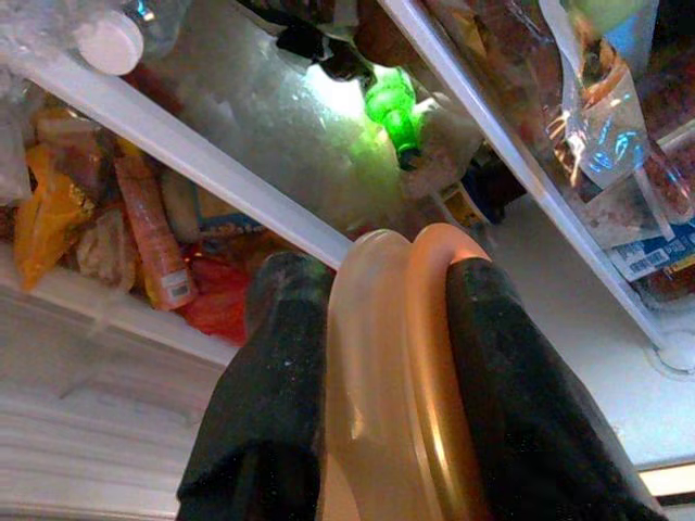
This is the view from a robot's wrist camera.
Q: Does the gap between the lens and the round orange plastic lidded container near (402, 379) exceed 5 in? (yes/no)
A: No
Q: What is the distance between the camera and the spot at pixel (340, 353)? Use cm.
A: I'd say 8 cm.
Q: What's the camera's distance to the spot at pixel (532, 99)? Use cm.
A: Estimated at 22 cm.
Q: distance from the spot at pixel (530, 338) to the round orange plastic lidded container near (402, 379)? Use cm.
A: My estimate is 2 cm.
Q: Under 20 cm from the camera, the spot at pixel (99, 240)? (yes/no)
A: No
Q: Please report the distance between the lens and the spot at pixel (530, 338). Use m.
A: Roughly 0.07 m from the viewpoint.
